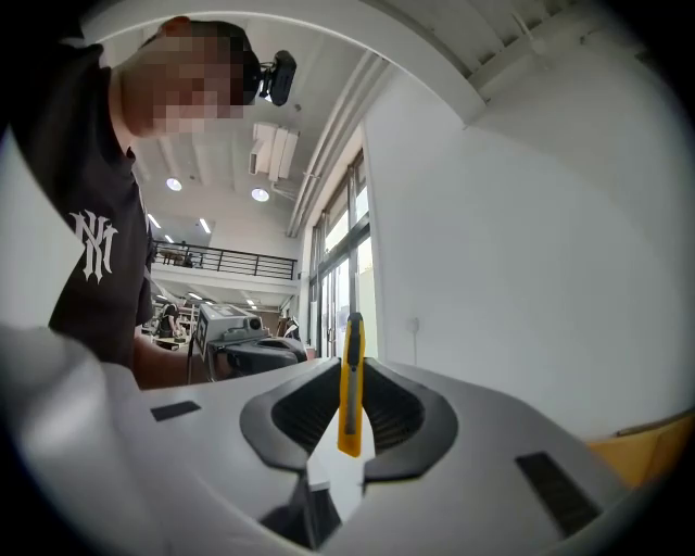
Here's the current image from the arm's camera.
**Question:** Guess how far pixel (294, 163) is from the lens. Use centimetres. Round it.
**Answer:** About 424 cm.

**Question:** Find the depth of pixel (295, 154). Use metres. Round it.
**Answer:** Depth: 3.98 m.

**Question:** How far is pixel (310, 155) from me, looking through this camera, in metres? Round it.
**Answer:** Looks like 4.05 m.

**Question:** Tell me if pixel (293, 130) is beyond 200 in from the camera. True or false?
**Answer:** False.

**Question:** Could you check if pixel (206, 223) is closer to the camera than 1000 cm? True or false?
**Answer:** True.

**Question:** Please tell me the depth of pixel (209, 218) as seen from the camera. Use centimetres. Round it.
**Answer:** Estimated at 505 cm.

